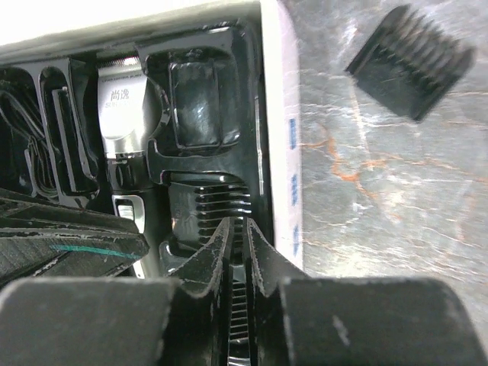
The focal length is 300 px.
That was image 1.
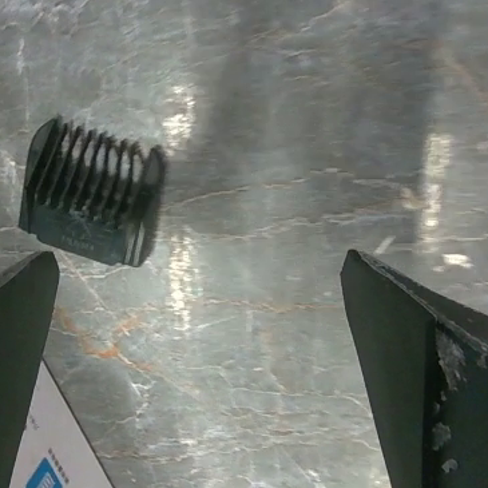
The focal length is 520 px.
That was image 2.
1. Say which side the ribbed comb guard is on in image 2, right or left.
Left
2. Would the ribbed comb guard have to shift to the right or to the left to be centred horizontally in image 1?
Left
